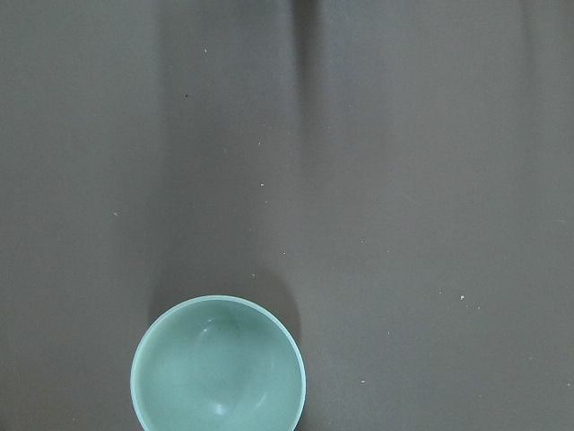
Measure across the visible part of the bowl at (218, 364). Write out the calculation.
Physical size ≈ 13.2 cm
Edges: (133, 363), (302, 363)
Size in the image = 302 − 133 = 169 px
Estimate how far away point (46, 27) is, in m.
0.377
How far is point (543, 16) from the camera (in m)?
0.362
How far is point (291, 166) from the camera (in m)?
0.370
